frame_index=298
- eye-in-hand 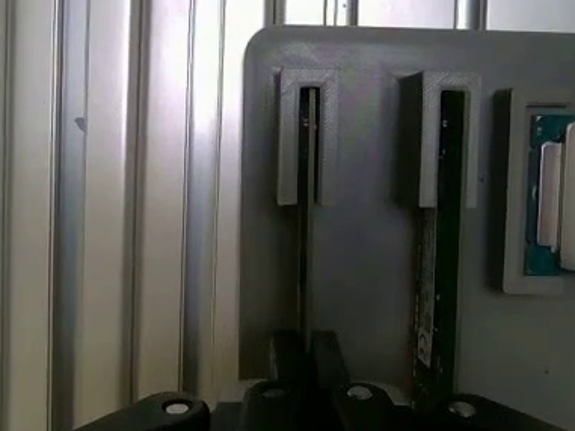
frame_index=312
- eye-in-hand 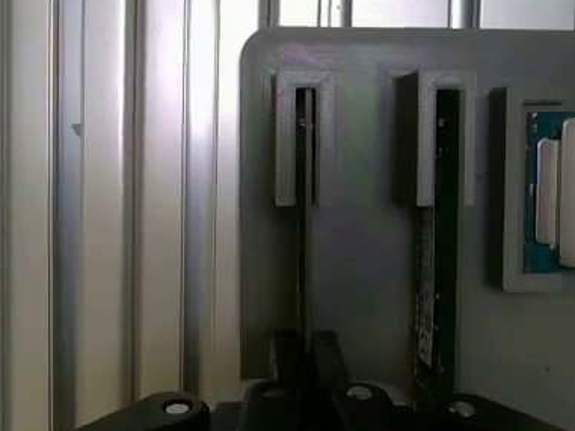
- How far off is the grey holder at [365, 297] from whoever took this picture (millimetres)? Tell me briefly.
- 178 millimeters, roughly.
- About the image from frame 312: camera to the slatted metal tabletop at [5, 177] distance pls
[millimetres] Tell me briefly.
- Looks like 176 millimeters.
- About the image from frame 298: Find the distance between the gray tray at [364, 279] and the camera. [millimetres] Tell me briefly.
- Roughly 178 millimeters.
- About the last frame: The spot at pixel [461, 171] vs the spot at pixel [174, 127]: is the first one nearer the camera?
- Yep
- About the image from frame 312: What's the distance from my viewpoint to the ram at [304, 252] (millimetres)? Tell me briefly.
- Depth: 168 millimeters.
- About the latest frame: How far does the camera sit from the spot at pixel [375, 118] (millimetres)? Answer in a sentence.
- I'd estimate 173 millimeters.
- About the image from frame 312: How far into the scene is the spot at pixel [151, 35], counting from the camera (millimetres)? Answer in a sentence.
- The camera is 174 millimeters from the spot at pixel [151, 35].
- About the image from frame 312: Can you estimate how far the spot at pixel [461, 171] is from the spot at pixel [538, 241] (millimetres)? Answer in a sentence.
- It's about 39 millimeters.
